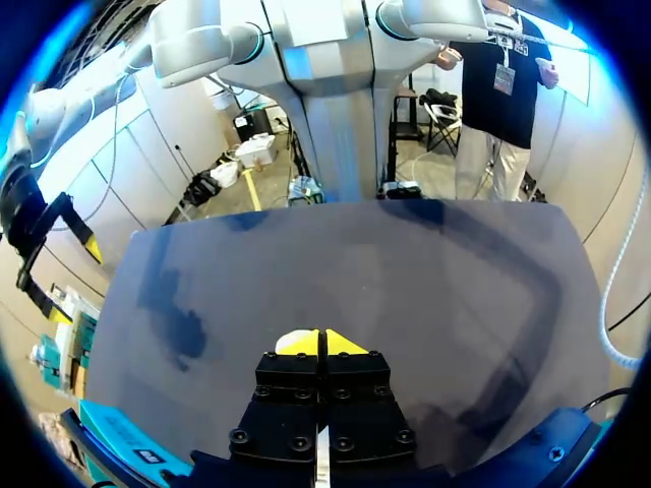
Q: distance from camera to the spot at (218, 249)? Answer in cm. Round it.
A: Approximately 50 centimetres.
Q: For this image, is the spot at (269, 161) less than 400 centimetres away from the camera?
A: Yes.
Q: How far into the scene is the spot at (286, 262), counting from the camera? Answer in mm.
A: Approximately 436 millimetres.
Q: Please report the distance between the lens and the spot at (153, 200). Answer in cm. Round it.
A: Approximately 163 centimetres.
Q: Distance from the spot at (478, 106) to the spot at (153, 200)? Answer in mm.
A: Approximately 2614 millimetres.
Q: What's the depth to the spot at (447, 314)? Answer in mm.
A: Approximately 313 millimetres.
